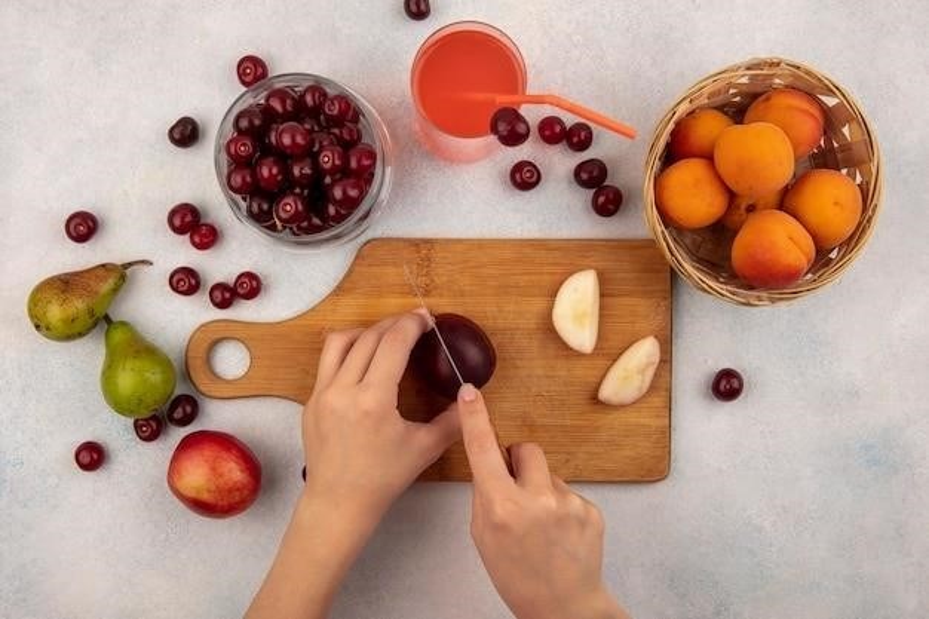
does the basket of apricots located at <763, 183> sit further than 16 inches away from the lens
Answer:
yes
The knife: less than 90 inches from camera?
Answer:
yes
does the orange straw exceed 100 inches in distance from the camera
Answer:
no
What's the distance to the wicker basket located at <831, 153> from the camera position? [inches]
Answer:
40.2 inches
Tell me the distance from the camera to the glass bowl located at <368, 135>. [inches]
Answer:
40.5 inches
